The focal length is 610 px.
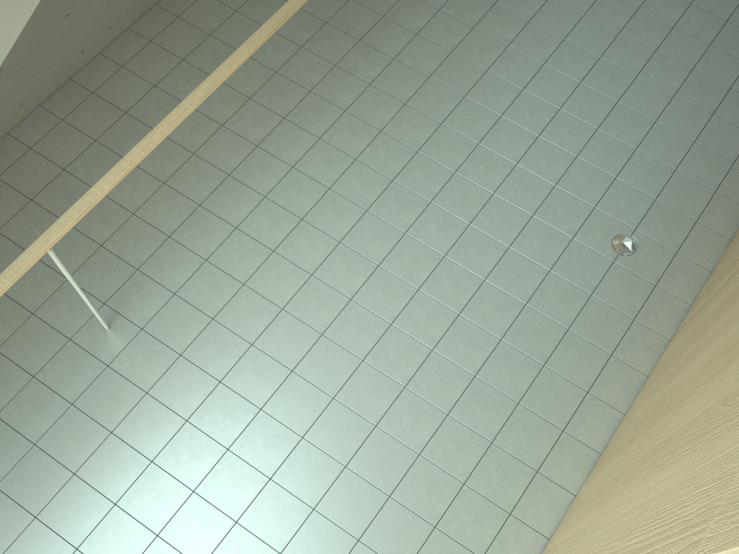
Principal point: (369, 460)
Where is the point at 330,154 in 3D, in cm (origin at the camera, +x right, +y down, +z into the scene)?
(-28, -222, 444)

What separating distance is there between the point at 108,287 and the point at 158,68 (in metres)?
1.93

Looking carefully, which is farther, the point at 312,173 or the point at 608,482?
the point at 312,173

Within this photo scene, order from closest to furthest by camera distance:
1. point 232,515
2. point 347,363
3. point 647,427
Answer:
point 647,427 → point 232,515 → point 347,363

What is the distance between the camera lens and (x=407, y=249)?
420 cm

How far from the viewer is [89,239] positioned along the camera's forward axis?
4.16 m

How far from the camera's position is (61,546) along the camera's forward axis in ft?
11.5

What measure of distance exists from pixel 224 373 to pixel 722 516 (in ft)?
9.98

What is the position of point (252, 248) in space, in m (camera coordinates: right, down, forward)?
(-0.80, -1.44, 4.17)

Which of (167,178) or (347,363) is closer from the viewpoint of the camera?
(347,363)

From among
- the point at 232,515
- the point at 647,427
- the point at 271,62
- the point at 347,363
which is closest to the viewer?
the point at 647,427

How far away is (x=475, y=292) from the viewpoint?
13.5 ft

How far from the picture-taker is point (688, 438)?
221 cm

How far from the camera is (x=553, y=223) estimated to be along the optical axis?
14.1 ft

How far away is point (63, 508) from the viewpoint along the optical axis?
3.58 m

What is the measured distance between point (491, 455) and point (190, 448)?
184 cm

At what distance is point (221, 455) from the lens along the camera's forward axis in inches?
146

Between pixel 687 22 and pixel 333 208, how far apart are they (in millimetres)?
3384

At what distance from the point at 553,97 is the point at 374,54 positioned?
4.66 feet

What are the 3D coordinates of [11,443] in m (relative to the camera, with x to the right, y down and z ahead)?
(-2.16, -0.10, 3.70)

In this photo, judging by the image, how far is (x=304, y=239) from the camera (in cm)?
420

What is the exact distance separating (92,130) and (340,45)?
199cm

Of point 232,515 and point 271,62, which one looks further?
point 271,62
